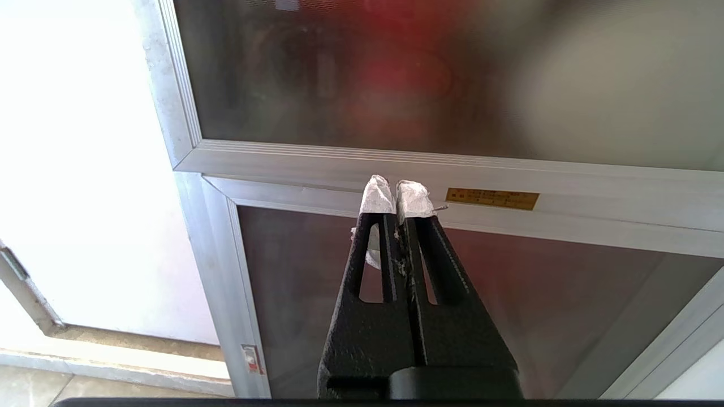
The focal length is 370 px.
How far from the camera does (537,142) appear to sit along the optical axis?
0.342m

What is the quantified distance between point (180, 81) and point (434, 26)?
23.2cm

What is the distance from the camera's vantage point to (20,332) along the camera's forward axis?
1.045 meters

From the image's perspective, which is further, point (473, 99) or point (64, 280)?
point (64, 280)

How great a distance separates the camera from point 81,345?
1.043 metres

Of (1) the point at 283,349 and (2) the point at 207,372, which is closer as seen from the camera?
(1) the point at 283,349

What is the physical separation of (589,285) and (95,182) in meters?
0.845

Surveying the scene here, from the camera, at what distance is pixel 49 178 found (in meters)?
0.710

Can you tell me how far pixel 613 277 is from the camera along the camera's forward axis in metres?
0.414

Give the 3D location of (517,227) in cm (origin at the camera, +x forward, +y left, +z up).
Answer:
(37.9, -16.3, -2.4)

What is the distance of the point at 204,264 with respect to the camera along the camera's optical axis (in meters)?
0.472

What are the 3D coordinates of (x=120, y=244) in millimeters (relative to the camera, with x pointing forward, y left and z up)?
(802, 533, -89)

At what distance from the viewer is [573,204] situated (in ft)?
1.174

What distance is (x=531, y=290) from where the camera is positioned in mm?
438

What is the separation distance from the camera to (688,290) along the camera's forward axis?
41.4 centimetres

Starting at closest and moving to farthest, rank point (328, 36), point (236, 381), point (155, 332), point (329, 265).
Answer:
1. point (328, 36)
2. point (329, 265)
3. point (236, 381)
4. point (155, 332)

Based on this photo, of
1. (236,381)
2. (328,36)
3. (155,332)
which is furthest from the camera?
(155,332)

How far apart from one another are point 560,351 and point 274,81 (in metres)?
0.515

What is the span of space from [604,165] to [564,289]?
0.541ft

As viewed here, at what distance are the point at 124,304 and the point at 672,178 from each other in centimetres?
113.5

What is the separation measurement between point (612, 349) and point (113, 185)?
34.86 inches

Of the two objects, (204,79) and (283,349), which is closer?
(204,79)

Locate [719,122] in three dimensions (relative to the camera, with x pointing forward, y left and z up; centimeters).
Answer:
(31.9, -31.9, 7.3)
